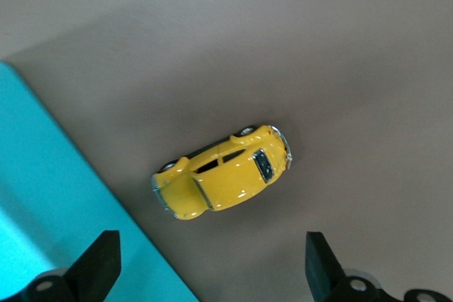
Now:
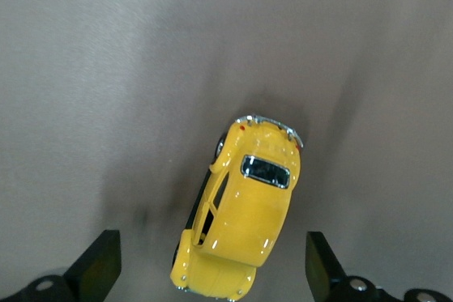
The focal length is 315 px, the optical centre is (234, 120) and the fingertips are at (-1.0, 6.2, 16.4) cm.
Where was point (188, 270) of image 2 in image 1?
[172, 180]
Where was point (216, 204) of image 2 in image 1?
[224, 160]
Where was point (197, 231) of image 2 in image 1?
[197, 164]
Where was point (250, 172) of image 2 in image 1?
[256, 157]
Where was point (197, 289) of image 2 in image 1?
[164, 194]
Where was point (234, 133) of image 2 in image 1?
[263, 131]
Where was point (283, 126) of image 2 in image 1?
[287, 148]
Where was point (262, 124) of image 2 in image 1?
[279, 138]
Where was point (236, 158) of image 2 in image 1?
[254, 145]
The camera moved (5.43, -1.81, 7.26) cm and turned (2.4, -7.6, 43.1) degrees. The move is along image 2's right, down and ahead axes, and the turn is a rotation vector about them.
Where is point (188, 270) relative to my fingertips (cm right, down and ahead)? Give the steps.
Match in image 1: (172, 180)
Lens distortion: small
Without the rotation = (172, 180) rotated by (-2.4, 7.6, -43.1) degrees = (273, 204)
Disparity in x = 273 - 188 = 85 px
Pixels from centre = 273 - 234 = 39 px
Depth = (focal length × move right - pixels from centre × move ahead) / disparity = (315 × 5.43 - 39 × 7.26) / 85 = (1710.45 - 283.14) / 85 = 1427.31 / 85 = 16.8 cm
Right of the camera = (x - centre x) × depth / focal length = (188 - 234) × 16.8 / 315 = -2.5 cm
Down from the camera = (y - centre y) × depth / focal length = (270 - 120) × 16.8 / 315 = 8.0 cm
Offset = (right, down, depth) - fingertips = (-2.5, 8.0, 16.8) - (-1.0, 6.2, 16.4) = (-1.5, 1.8, 0.4) cm
Between the fingers? no
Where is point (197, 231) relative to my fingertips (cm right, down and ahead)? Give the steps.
Match in image 1: (197, 164)
Lens distortion: small
Without the rotation = (197, 164) rotated by (-2.4, 7.6, -43.1) degrees = (280, 175)
Disparity in x = 280 - 197 = 83 px
Pixels from centre = 280 - 234 = 46 px
Depth = (focal length × move right - pixels from centre × move ahead) / disparity = (315 × 5.43 - 46 × 7.26) / 83 = (1710.45 - 333.96) / 83 = 1376.49 / 83 = 16.6 cm
Right of the camera = (x - centre x) × depth / focal length = (197 - 234) × 16.6 / 315 = -1.9 cm
Down from the camera = (y - centre y) × depth / focal length = (231 - 120) × 16.6 / 315 = 5.8 cm
Offset = (right, down, depth) - fingertips = (-1.9, 5.8, 16.6) - (-1.0, 6.2, 16.4) = (-0.9, -0.4, 0.2) cm
Between the fingers? yes
